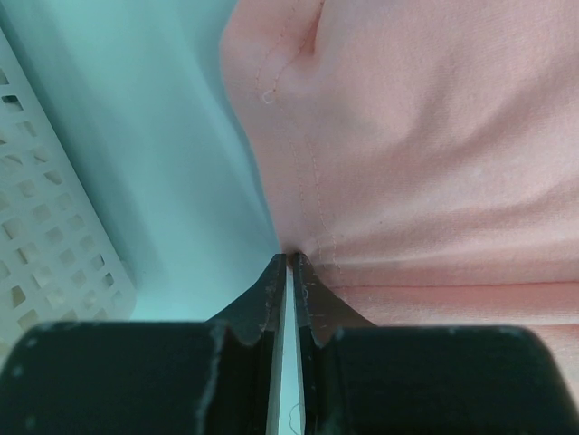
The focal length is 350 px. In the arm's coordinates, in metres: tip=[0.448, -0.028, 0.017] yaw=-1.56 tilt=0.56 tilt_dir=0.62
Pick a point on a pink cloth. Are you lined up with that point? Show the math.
Pink cloth: at (411, 126)
Going straight down, the gripper lands at: (288, 255)
Offset right in the image ≈ 0.044 m
Offset up in the image ≈ 0.058 m
Image right, in the arm's axes = (cos(yaw), sin(yaw)) = (cos(-1.56), sin(-1.56)) = (0.011, -1.000)
Image up, in the arm's axes = (-sin(yaw), cos(yaw)) = (1.000, 0.011)
Move = offset right × image right + offset up × image up = 0.044 × (0.011, -1.000) + 0.058 × (1.000, 0.011) = (0.058, -0.043) m
Target = tip + move = (0.448, -0.028) + (0.058, -0.043) = (0.506, -0.071) m
Distance to move = √(0.058² + (-0.043)²) = 0.072 m
Lined up (within 0.02 m)? 0.072 ≥ 0.02, so no
